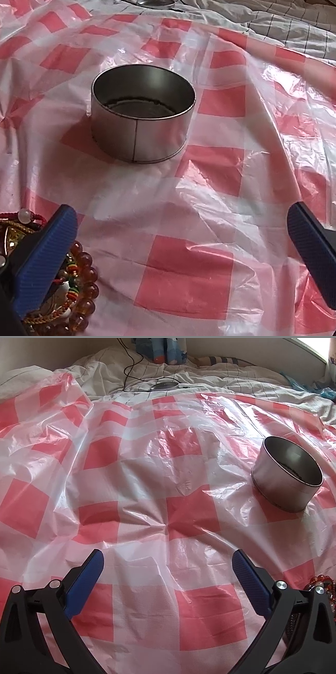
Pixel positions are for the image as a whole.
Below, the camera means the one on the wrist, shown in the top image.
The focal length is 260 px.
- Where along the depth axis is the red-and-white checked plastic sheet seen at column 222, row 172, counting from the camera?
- 22.8 centimetres
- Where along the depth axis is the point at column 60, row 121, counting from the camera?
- 24.6 centimetres
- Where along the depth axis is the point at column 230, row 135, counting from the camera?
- 26.4 centimetres
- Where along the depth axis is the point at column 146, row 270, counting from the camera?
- 16.3 centimetres
